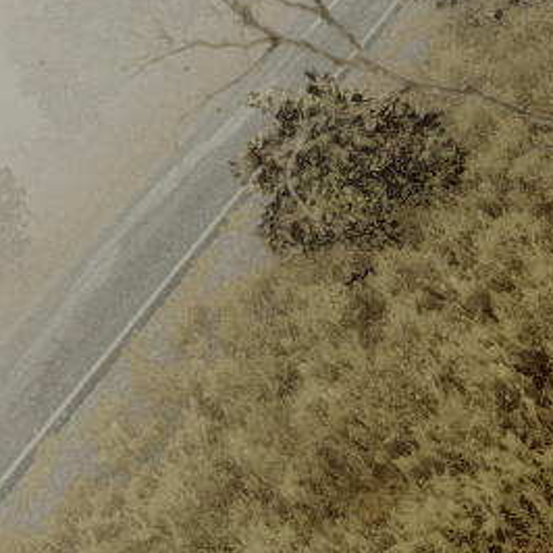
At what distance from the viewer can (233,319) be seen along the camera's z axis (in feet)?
25.1

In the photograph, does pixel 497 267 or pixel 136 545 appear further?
pixel 136 545

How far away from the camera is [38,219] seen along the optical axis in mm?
25966

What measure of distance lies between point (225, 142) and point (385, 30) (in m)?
4.09

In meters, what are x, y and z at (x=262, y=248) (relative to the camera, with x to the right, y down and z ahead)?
(-0.25, -0.45, 9.84)

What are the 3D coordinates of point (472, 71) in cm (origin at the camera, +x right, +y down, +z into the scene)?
(244, -265, 869)

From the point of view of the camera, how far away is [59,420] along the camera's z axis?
1006 centimetres

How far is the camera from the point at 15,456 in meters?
10.1

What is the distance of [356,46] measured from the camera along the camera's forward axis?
492cm

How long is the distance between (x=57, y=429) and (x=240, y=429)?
4.50 m

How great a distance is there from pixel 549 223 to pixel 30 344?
10.7 meters

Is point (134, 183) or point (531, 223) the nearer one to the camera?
point (531, 223)

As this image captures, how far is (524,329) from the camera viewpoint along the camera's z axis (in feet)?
17.7

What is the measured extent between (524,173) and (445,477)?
135 inches

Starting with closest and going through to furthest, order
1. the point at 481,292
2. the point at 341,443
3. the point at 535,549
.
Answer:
the point at 535,549 → the point at 341,443 → the point at 481,292

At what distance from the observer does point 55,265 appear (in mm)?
18930

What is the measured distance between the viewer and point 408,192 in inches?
298

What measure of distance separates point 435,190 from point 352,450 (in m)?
2.91

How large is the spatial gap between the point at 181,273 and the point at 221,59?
14980 mm

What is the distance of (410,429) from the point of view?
17.8 feet

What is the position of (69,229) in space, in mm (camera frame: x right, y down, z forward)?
(-6448, -1457, 19879)

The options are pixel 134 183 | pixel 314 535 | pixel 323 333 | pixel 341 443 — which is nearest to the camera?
pixel 314 535

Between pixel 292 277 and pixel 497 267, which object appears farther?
pixel 292 277
